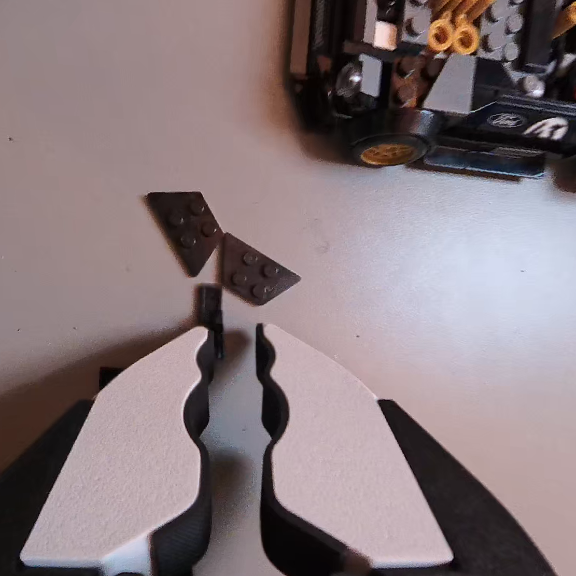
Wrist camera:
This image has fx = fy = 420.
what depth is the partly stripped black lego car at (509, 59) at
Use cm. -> It's about 14.7 centimetres away.
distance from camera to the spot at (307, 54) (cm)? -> It's 15.3 centimetres away.
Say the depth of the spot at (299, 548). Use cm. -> Depth: 6.4 centimetres.
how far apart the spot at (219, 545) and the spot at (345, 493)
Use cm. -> Somewhere around 10.0 centimetres.
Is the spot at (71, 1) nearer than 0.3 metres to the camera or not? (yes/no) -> yes
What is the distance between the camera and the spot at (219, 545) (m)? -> The depth is 0.141 metres.
